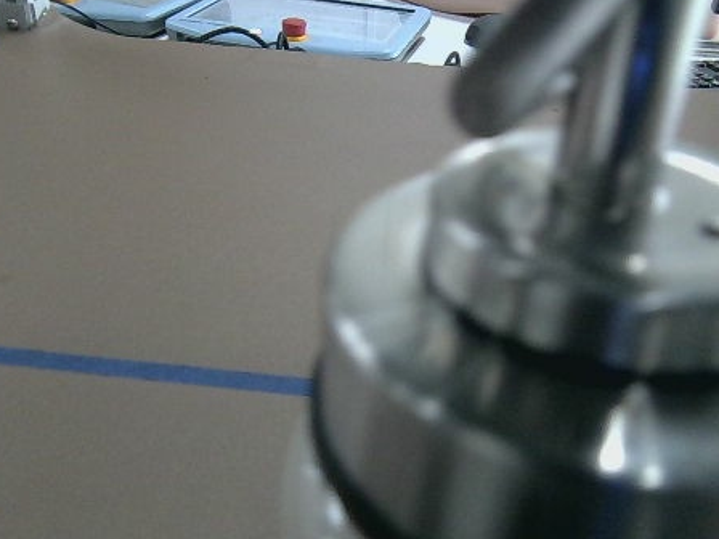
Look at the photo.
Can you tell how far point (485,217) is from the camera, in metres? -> around 0.159 m
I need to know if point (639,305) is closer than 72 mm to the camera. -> no
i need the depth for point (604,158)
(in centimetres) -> around 16.0 cm
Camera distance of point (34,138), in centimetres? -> around 46.6 cm
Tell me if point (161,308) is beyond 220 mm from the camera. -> yes
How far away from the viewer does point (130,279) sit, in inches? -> around 13.6 in
